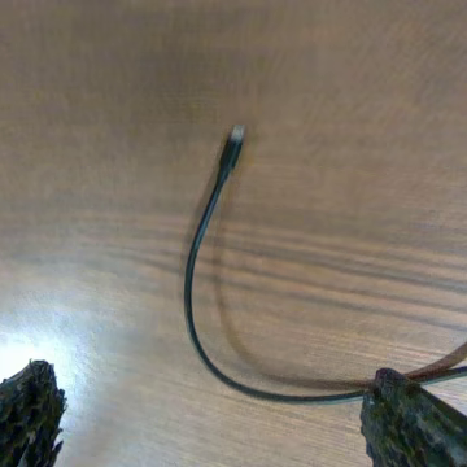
[INFO] L/R offset from the fingertips to the charger at (230, 155): Right by 0.7 centimetres
[INFO] remaining TCP advance to the charger at (230, 155): 17.1 centimetres
